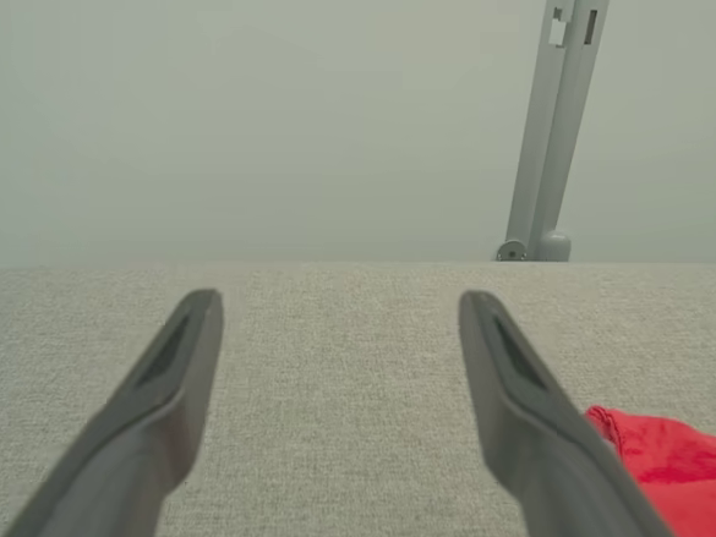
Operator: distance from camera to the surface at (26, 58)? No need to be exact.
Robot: ~0.60 metres
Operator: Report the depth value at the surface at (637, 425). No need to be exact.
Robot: ~0.23 metres
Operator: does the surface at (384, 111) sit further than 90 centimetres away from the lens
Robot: no
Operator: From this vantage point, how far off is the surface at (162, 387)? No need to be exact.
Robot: ~0.08 metres
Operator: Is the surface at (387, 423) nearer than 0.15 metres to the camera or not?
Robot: no
